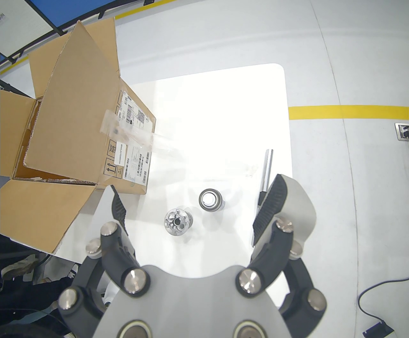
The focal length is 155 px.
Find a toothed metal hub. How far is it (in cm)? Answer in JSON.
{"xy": [177, 222], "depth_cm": 33.1}
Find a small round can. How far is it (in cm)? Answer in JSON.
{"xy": [210, 200], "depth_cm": 27.4}
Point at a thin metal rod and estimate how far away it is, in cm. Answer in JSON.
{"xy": [266, 170], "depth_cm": 36.0}
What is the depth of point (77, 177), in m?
0.23
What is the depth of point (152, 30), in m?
1.53
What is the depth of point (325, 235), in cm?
77.9
